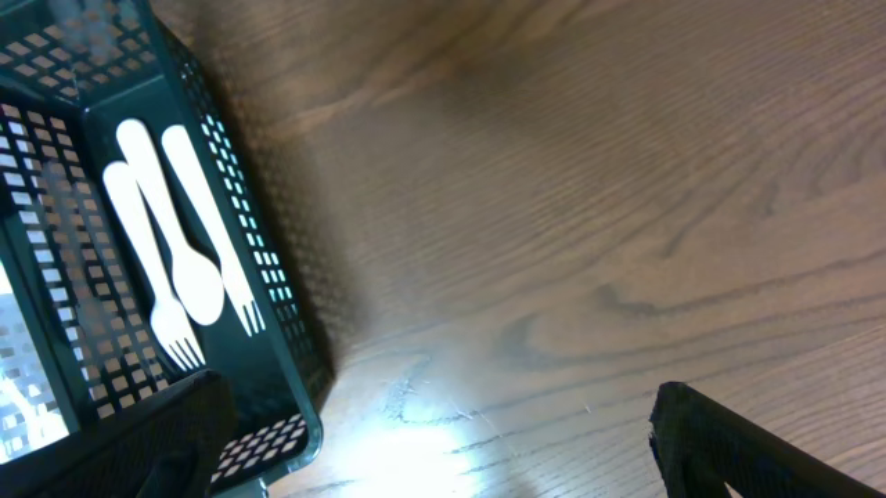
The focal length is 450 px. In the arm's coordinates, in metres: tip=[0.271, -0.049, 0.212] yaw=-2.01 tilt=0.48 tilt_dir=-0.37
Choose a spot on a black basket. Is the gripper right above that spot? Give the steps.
Black basket: at (100, 68)
Spot straight below the gripper: (452, 312)
Offset right in the image ≈ -0.238 m
Offset up in the image ≈ 0.166 m
Image right, in the arm's axes = (cos(yaw), sin(yaw)) = (cos(-2.01), sin(-2.01)) = (-0.425, -0.905)
Image up, in the arm's axes = (-sin(yaw), cos(yaw)) = (0.905, -0.425)
Move = offset right × image right + offset up × image up = -0.238 × (-0.425, -0.905) + 0.166 × (0.905, -0.425) = (0.251, 0.145) m
Target = tip + move = (0.271, -0.049) + (0.251, 0.145) = (0.522, 0.096) m
Distance to move = √(0.251² + 0.145²) = 0.290 m
Lined up (within 0.02 m)? 0.290 ≥ 0.02, so no
